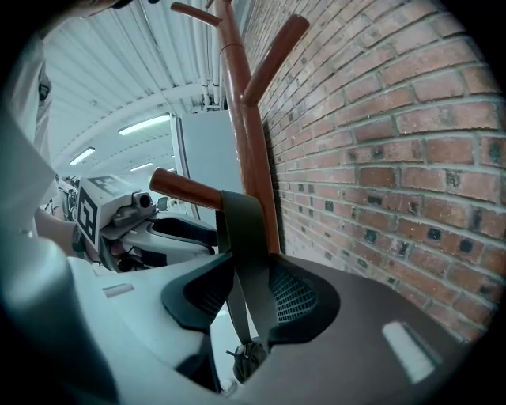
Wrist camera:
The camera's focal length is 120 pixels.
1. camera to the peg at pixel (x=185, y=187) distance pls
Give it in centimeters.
Approximately 8.1cm.
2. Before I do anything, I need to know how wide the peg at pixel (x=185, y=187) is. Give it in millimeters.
It measures about 16mm.
